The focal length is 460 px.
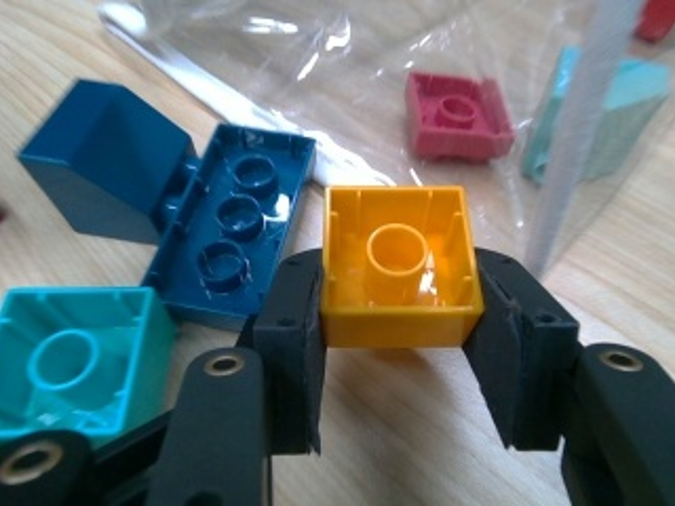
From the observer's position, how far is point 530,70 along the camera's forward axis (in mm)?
186

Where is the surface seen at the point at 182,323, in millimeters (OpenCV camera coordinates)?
(-41, 19, 123)

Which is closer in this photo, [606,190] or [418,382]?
[418,382]

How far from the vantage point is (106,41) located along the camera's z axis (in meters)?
0.191

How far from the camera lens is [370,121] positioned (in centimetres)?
16.6

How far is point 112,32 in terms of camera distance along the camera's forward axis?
0.190m

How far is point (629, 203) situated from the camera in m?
0.149

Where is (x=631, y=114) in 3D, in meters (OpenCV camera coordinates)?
(0.088, -0.041, 0.132)

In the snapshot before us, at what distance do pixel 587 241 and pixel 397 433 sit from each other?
0.280 feet

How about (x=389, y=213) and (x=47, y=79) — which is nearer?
(x=389, y=213)

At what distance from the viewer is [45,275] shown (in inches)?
5.18

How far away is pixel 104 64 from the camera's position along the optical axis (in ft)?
0.600

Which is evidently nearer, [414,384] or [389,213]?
[389,213]

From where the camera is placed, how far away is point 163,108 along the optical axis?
0.556 ft

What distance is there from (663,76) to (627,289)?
0.218 ft

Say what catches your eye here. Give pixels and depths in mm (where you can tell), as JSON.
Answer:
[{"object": "teal block", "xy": [64, 363], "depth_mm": 101}, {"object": "orange block", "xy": [397, 262]}, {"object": "dark blue brick", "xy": [228, 226], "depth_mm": 126}]

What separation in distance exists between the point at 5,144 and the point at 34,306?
0.085 metres
